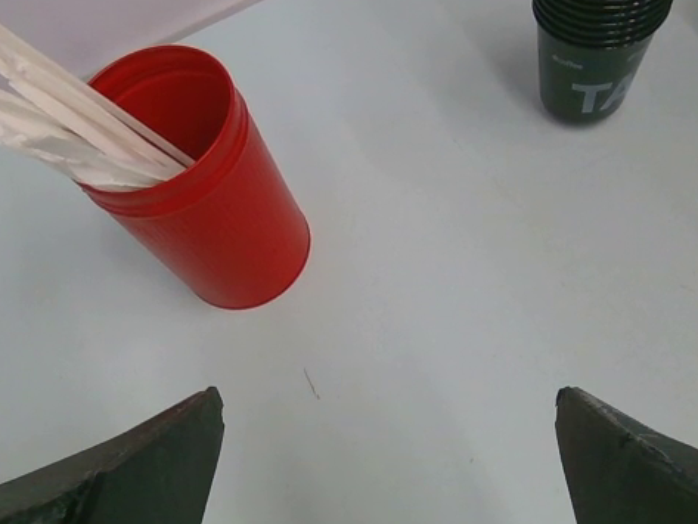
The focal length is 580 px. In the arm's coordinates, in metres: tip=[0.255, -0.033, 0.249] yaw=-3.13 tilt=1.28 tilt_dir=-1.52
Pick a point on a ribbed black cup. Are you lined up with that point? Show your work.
Ribbed black cup: pixel (599, 22)
Spot straight below the gripper: (452, 505)
Gap right in the picture: about 0.113 m
Gap up in the picture: about 0.271 m
Picture right, in the arm's axes = (cos(yaw), sin(yaw)) = (cos(-3.13), sin(-3.13)) = (-1.000, -0.012)
Picture up, in the arm's axes = (-sin(yaw), cos(yaw)) = (0.012, -1.000)
Move = gap right * picture right + gap up * picture up = 0.113 * (-1.000, -0.012) + 0.271 * (0.012, -1.000) = (-0.110, -0.272) m
New position = tip + move = (0.255, -0.033) + (-0.110, -0.272) = (0.145, -0.305) m
Distance to move = sqrt((-0.110)^2 + (-0.272)^2) = 0.293 m
Lined up (within 0.02 m)? 0.293 >= 0.02, so no
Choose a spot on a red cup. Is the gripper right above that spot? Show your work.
Red cup: pixel (226, 225)
Spot straight below the gripper: (452, 505)
Gap right in the picture: about -0.120 m
Gap up in the picture: about 0.155 m
Picture right, in the arm's axes = (cos(yaw), sin(yaw)) = (cos(-3.13), sin(-3.13)) = (-1.000, -0.012)
Picture up, in the arm's axes = (-sin(yaw), cos(yaw)) = (0.012, -1.000)
Move = gap right * picture right + gap up * picture up = -0.120 * (-1.000, -0.012) + 0.155 * (0.012, -1.000) = (0.122, -0.154) m
New position = tip + move = (0.255, -0.033) + (0.122, -0.154) = (0.377, -0.187) m
Distance to move = sqrt(0.122^2 + (-0.154)^2) = 0.196 m
Lined up (within 0.02 m)? 0.196 >= 0.02, so no
